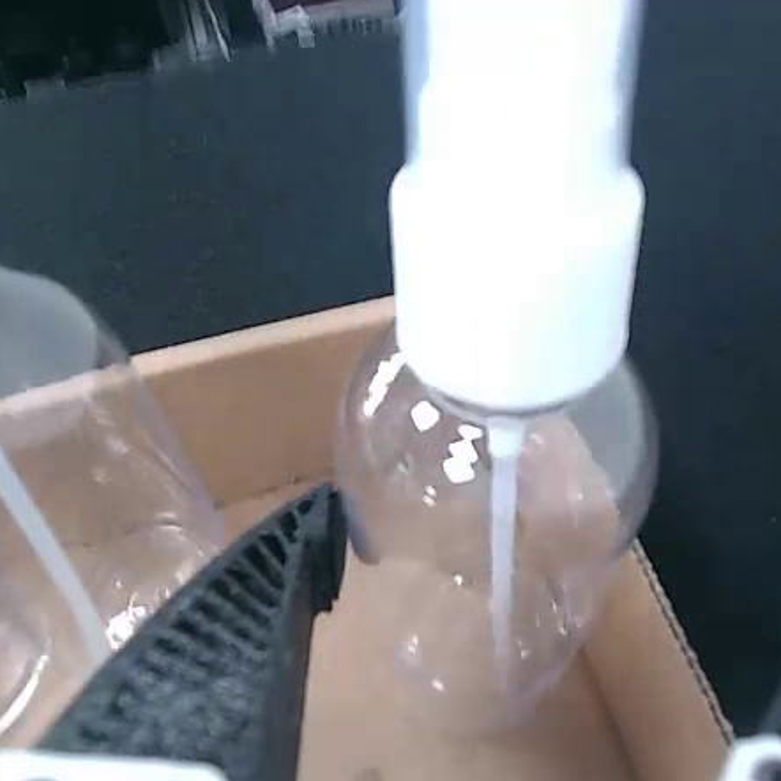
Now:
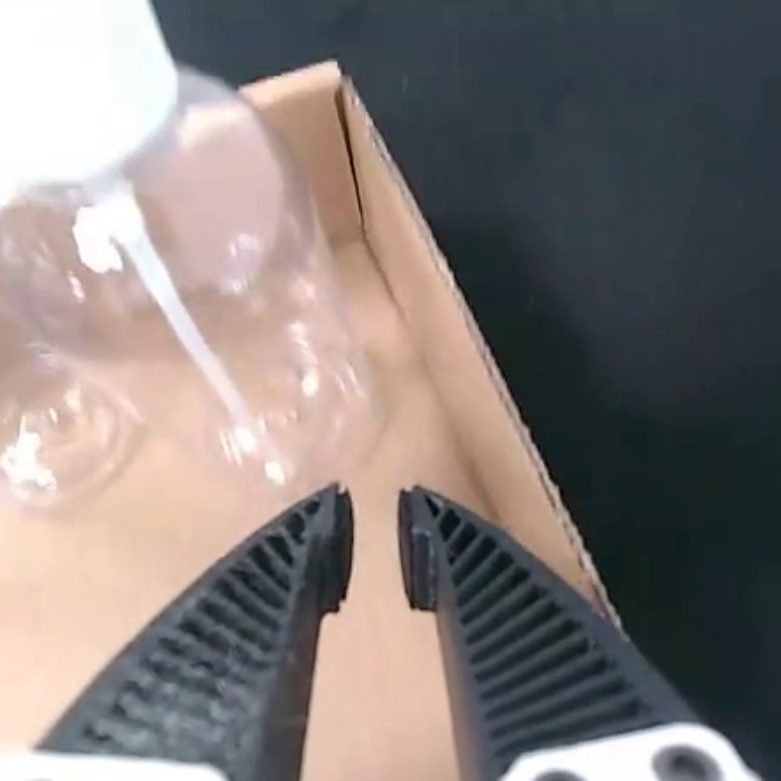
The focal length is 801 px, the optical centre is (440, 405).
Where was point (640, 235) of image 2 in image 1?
[760, 459]
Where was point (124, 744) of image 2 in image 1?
on the gripper
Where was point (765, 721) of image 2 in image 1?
out of view
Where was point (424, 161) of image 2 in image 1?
hidden
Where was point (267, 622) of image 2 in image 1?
on the gripper
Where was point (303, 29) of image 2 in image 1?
hidden
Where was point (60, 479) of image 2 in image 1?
hidden
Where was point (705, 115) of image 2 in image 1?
out of view
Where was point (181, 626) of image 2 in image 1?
on the gripper
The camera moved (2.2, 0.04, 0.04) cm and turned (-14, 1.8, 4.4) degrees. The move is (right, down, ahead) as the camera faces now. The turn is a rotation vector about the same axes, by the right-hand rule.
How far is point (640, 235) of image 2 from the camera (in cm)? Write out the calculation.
In image 1: (760, 459)
Lens distortion: small
Corrected for the turn = (760, 459) rotated by (14, -1.8, -4.4) degrees = (732, 238)
Shift in x = 732 − 640 = 92 px
Pixels from centre = 732 − 440 = 292 px
Depth = (focal length × move right − pixels from centre × move ahead) ÷ shift = (801 × 2.2 − 292 × 0.04) ÷ 92 = (1762.2 − 11.68) ÷ 92 = 1750.52 ÷ 92 = 19.0 cm
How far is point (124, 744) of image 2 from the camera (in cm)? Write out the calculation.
In image 1: it moves with the camera, so can't triangulate
Depth by eye ≈ 8.2 cm
